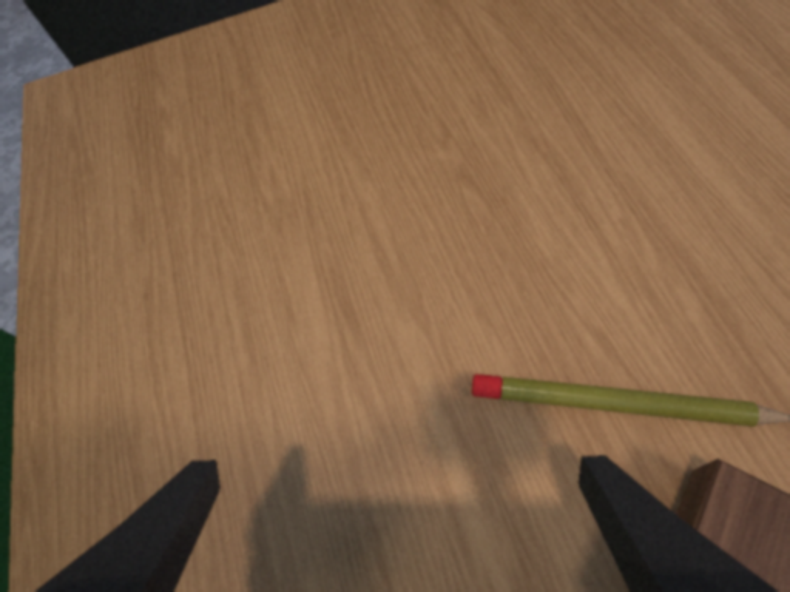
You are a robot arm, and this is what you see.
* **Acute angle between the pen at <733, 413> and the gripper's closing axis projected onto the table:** 9 deg
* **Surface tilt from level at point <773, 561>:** 0 deg
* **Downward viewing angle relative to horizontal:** 61 deg
